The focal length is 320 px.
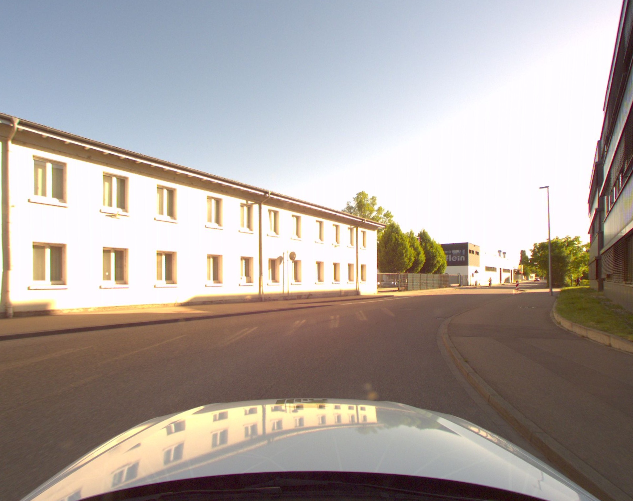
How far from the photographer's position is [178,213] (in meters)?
15.1

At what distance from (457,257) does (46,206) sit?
208ft

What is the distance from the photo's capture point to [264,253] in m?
19.5

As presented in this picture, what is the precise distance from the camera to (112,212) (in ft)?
41.7

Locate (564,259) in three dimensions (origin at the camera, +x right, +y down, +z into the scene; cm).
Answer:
(3939, 158, 5320)

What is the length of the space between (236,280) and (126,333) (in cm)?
941

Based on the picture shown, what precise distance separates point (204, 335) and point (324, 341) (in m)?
3.20

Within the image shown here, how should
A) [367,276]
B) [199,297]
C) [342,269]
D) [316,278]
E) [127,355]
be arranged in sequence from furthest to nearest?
1. [367,276]
2. [342,269]
3. [316,278]
4. [199,297]
5. [127,355]

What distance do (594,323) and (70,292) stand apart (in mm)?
16419

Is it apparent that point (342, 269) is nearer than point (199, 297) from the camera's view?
No

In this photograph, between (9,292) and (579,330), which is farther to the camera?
(9,292)

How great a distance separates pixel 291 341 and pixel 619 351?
21.6 ft

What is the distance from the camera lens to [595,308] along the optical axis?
38.3 ft

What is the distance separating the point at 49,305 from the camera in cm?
1077

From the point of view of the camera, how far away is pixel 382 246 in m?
37.3

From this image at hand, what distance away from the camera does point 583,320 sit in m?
8.87

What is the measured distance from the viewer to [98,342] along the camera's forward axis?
6.87 m

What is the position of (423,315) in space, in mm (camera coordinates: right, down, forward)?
(4587, 2790, 13903)

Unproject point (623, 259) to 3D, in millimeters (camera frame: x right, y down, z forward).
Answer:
(11936, 414, 13187)

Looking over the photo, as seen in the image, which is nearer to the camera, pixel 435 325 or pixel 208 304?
pixel 435 325

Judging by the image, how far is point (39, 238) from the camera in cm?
1075

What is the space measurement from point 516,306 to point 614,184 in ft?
20.8

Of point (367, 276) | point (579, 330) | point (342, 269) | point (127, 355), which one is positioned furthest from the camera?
point (367, 276)
